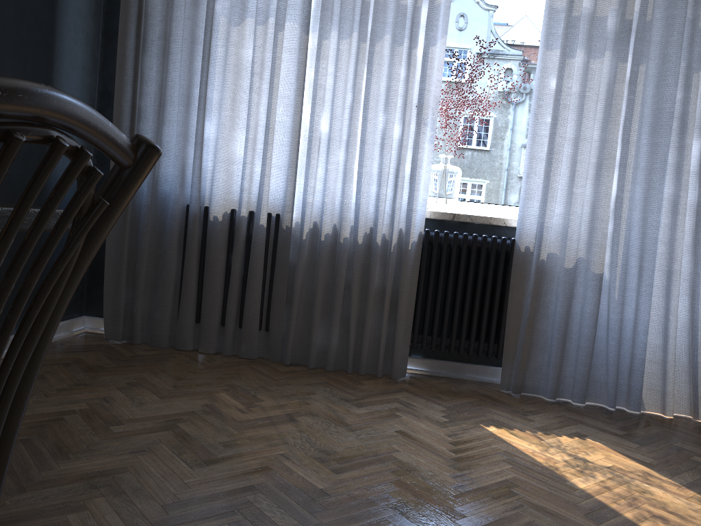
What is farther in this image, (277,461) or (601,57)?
(601,57)

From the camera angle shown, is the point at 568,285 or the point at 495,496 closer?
the point at 495,496

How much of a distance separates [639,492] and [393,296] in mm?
1407

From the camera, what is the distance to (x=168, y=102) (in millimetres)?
3040

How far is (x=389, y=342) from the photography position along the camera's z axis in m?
3.01

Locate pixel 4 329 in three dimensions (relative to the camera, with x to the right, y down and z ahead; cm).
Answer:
(-27, 4, 47)

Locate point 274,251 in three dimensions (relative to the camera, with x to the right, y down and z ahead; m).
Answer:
(-0.38, -0.11, 3.03)

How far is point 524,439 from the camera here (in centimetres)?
228

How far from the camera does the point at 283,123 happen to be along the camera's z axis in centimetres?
299

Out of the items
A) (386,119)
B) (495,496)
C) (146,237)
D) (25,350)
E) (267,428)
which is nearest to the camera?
(25,350)

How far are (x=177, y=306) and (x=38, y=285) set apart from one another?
651 mm

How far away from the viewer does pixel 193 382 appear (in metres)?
2.57

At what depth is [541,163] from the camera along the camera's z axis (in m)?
2.84

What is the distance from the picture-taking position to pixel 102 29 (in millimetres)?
3194

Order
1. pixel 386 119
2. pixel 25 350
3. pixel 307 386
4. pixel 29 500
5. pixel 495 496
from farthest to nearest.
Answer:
pixel 386 119, pixel 307 386, pixel 495 496, pixel 29 500, pixel 25 350

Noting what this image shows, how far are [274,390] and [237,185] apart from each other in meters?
1.08

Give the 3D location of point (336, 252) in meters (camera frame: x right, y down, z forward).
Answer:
(-0.07, -0.10, 2.98)

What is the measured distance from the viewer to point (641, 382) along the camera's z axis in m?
2.80

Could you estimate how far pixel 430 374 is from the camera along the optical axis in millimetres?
3124

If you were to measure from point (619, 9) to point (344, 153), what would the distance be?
4.60 ft

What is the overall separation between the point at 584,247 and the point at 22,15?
2691mm

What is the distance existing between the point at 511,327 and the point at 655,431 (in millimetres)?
748

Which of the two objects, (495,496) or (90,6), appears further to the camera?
(90,6)
